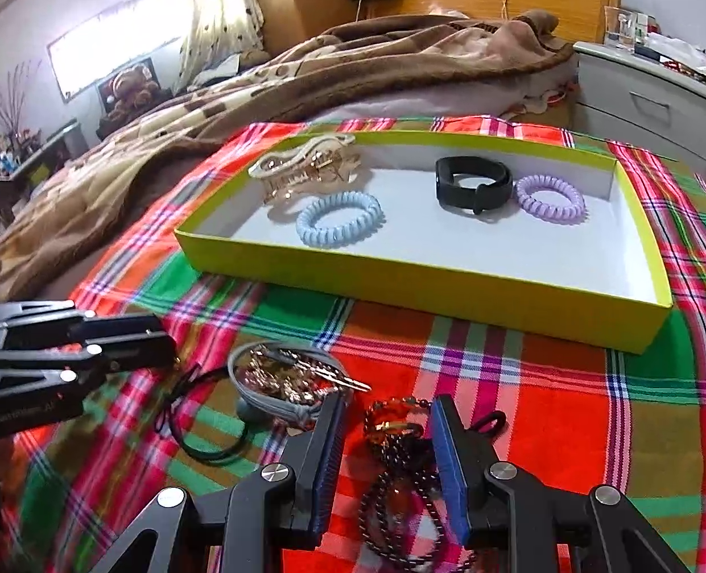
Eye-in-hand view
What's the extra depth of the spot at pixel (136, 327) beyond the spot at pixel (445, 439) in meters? 0.091 metres
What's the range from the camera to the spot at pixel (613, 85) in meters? 0.537 metres
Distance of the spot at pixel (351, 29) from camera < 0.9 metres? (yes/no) no
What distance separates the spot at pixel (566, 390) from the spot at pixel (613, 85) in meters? 0.831 metres
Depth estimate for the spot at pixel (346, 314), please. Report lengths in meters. 0.175 metres
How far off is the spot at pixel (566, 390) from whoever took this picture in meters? 0.120 metres
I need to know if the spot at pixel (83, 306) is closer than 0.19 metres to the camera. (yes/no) no
